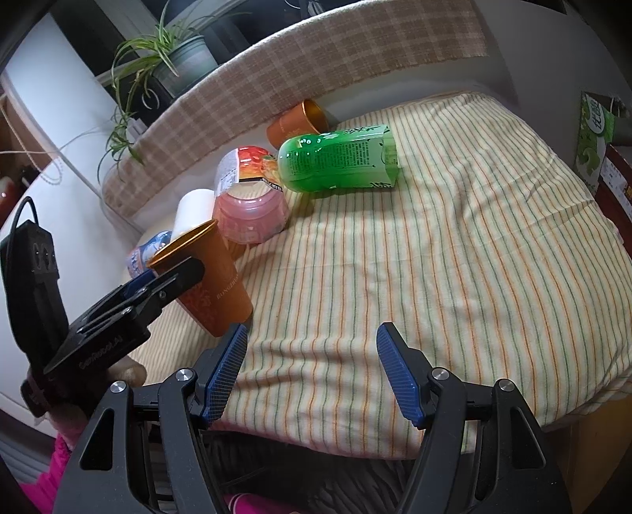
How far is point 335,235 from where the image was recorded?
8.65 inches

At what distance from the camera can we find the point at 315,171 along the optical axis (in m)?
0.23

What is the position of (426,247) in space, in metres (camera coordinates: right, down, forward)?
(0.086, -0.011, 0.170)

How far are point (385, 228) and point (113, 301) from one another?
9.70 inches

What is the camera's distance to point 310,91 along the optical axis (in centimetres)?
31.8

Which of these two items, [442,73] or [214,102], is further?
[214,102]

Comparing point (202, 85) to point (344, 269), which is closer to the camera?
point (344, 269)

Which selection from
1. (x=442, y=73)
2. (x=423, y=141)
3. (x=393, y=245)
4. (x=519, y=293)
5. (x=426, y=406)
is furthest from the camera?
(x=442, y=73)

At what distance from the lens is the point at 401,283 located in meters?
0.16

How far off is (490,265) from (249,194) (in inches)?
8.25

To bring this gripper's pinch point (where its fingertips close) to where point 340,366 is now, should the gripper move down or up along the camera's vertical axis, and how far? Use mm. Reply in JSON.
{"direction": "down", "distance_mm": 33}

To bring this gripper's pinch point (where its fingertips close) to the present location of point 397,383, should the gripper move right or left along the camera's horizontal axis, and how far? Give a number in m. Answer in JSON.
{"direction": "right", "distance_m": 0.031}

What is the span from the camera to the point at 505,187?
155 millimetres

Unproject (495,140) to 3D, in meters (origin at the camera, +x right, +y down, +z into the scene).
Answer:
(0.204, -0.135, 0.186)

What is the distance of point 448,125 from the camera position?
8.89 inches

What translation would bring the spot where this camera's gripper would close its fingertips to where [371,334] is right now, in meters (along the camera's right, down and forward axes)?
(0.039, 0.012, 0.026)

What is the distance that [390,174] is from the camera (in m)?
0.20

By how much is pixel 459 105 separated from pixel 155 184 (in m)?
0.62

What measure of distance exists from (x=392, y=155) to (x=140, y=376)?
0.28 metres

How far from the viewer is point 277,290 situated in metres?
0.22

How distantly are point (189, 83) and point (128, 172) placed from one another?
0.25m

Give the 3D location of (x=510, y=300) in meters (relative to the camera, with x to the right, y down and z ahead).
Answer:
(0.127, 0.024, 0.115)

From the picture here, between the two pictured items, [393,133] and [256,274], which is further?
[393,133]

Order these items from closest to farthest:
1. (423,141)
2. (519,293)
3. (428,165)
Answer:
(519,293) → (428,165) → (423,141)

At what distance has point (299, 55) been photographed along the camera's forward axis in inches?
10.45

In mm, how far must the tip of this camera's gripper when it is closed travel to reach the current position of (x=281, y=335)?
67

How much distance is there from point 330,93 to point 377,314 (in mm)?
345
